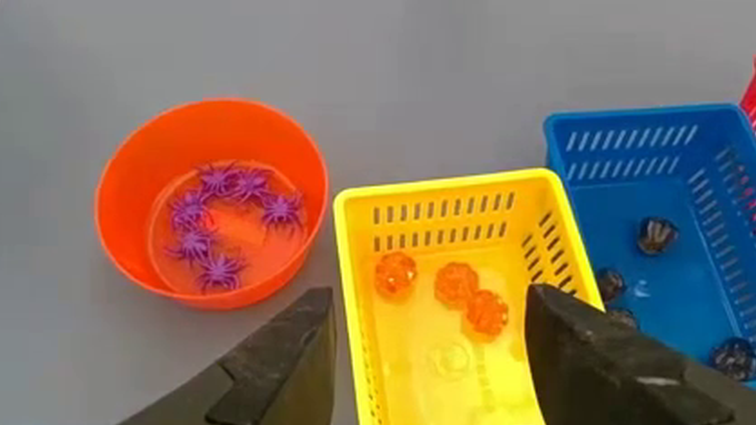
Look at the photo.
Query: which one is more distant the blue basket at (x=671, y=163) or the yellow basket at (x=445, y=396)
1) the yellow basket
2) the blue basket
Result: 2
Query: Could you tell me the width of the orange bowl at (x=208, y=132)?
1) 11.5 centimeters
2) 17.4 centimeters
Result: 1
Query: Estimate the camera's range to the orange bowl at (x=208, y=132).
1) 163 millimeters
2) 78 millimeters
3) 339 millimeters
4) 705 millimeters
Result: 3
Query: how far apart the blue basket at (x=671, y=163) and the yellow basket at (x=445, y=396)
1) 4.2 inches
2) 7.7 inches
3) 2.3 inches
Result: 2
